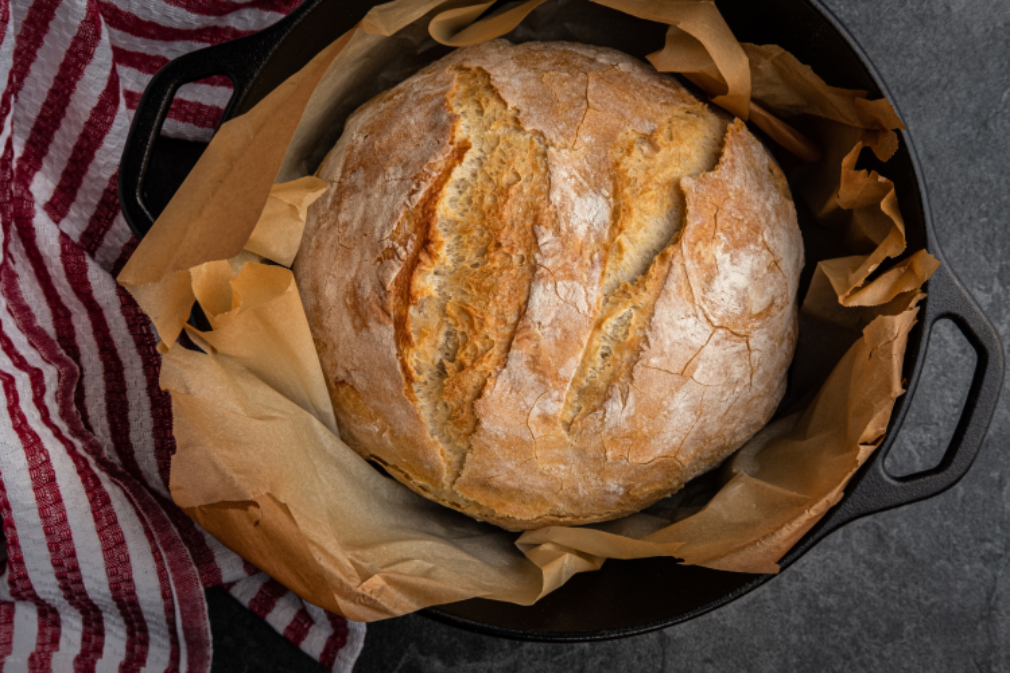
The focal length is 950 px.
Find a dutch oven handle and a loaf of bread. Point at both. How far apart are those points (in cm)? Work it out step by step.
Dutch oven handle: at (162, 100), depth: about 39.8 cm
Loaf of bread: at (550, 283), depth: about 38.5 cm
Gap across the image: about 18.0 cm
Depth gap = 39.8 - 38.5 = 1.3 cm
Total distance = sqrt(gap across the image^2 + depth gap^2) = sqrt(18.0^2 + 1.3^2) = 18.0 cm
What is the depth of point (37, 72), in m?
0.465
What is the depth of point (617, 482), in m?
0.416
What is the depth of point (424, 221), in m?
0.392
